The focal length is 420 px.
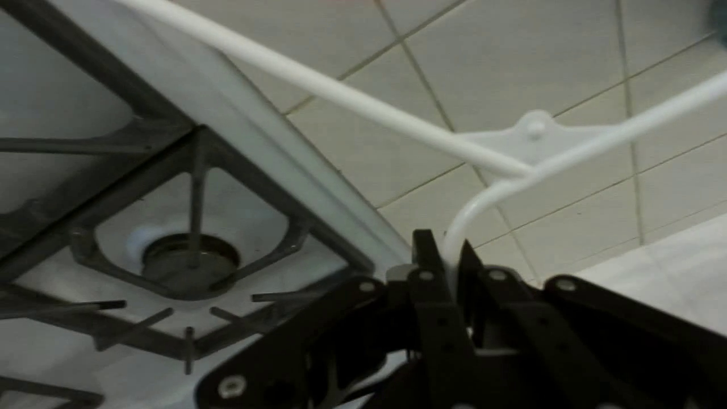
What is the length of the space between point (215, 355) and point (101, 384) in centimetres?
15.7

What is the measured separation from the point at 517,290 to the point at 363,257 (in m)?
0.277

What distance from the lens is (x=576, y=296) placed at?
0.115 meters

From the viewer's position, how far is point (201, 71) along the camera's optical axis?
0.224m

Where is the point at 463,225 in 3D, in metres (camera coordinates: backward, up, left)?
(-0.156, -0.007, -0.037)

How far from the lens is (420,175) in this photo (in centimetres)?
31.1

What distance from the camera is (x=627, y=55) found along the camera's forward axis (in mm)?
259

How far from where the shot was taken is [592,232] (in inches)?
16.00

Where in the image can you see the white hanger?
(531,170)

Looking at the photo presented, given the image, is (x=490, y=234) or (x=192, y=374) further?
(x=192, y=374)

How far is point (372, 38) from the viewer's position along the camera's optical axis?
0.734 ft

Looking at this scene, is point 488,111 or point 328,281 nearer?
point 488,111

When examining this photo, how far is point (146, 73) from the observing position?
8.81 inches

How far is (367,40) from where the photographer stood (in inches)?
8.82

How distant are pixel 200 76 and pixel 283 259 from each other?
189 millimetres

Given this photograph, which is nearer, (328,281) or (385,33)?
(385,33)

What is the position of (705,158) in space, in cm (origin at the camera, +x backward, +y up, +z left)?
(-34.7, 4.1, -28.3)

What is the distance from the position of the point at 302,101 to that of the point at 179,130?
0.245 feet
